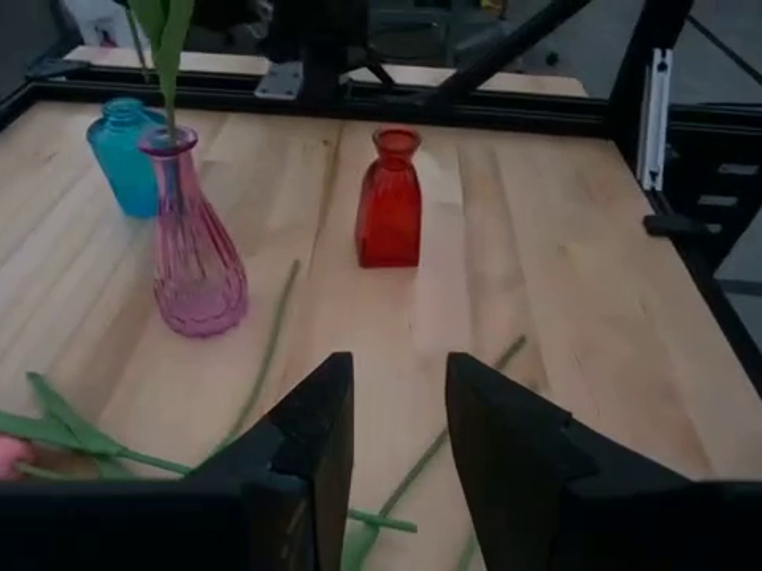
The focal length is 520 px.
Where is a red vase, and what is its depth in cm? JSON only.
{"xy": [388, 235], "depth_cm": 42.5}
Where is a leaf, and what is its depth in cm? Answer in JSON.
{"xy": [59, 411], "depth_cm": 32.5}
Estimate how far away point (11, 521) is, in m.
0.04
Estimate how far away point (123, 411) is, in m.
0.34
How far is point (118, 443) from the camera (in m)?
0.31
